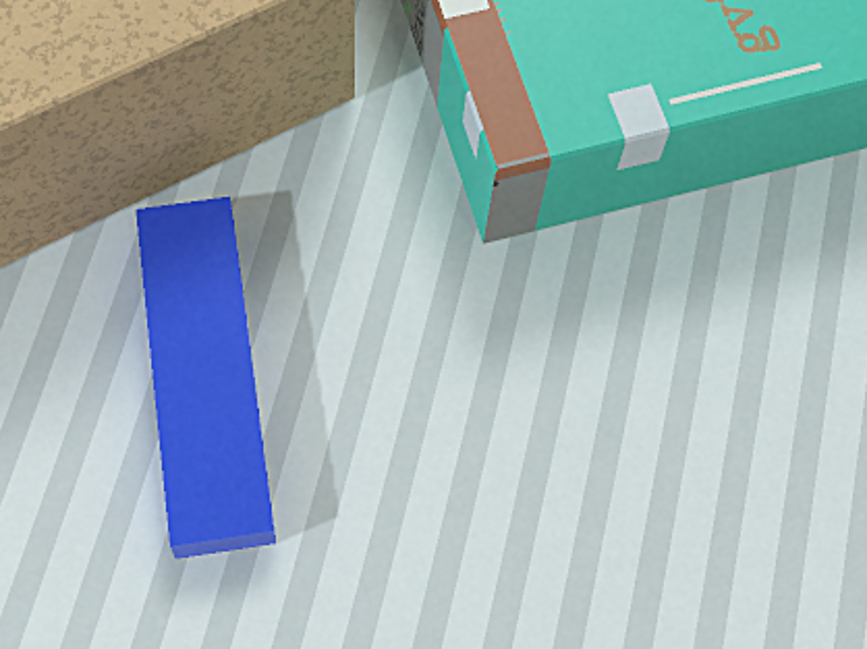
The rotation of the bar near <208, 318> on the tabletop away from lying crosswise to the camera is 80 degrees.
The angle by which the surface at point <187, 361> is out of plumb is 90 degrees.
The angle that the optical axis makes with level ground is 68 degrees.
